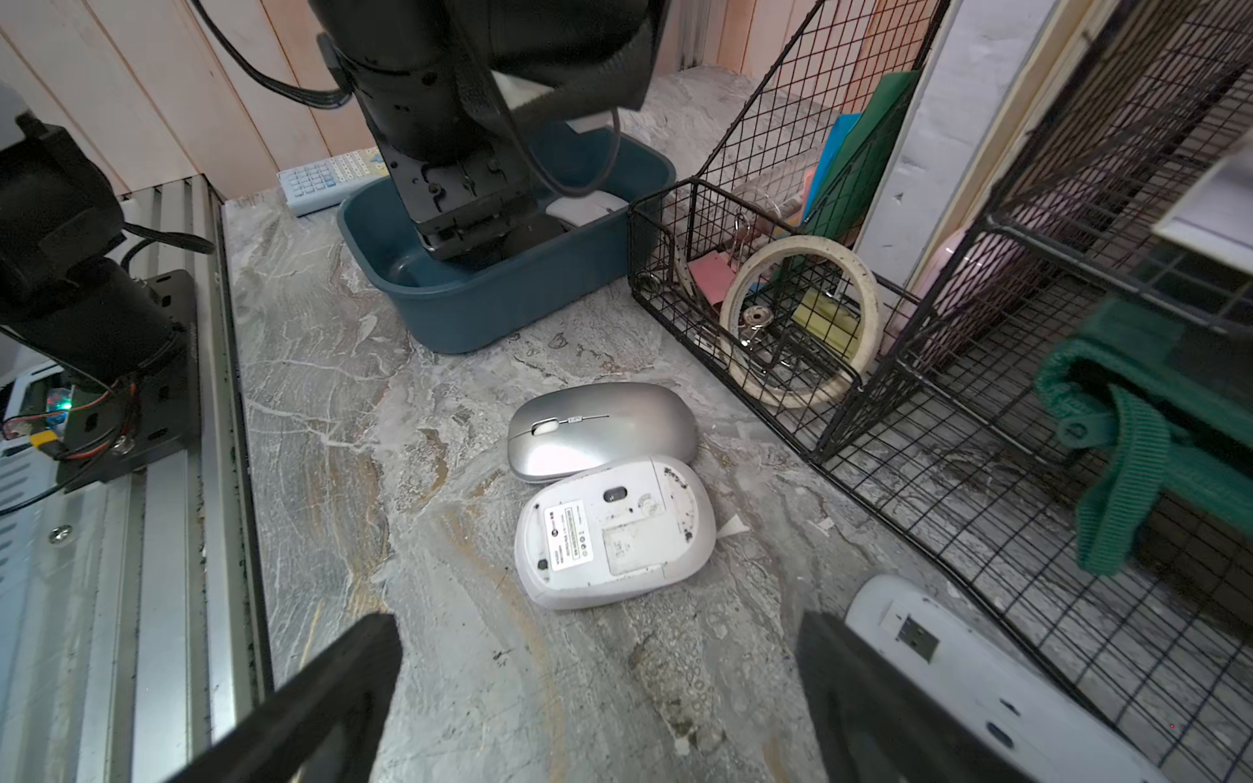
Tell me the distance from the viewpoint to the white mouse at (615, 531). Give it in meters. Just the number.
0.208

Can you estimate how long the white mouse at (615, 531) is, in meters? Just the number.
0.097

